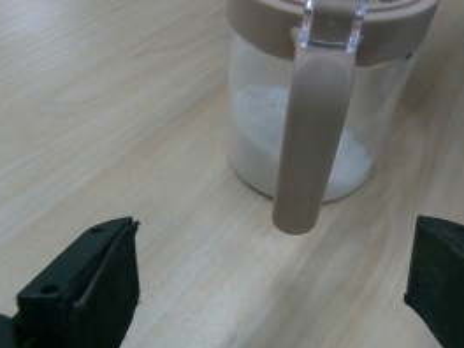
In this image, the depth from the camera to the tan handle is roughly 11.0 cm.
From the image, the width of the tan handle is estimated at 1.7 cm.
